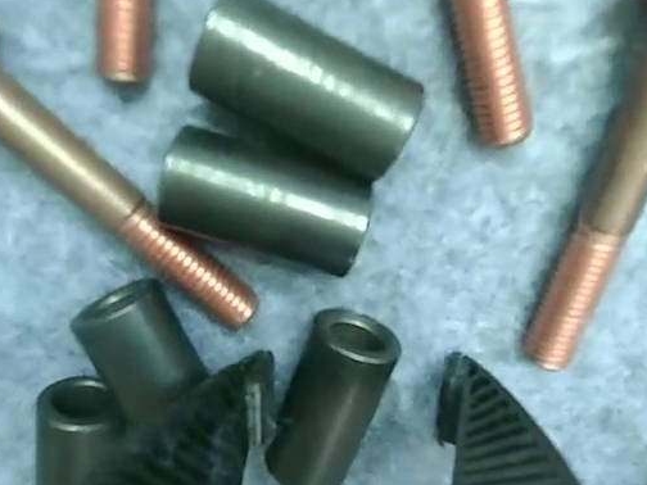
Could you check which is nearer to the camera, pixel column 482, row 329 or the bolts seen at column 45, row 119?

the bolts seen at column 45, row 119

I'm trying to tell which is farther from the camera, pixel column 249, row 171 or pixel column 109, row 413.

pixel column 109, row 413

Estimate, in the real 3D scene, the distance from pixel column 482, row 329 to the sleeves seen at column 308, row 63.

6.3 centimetres

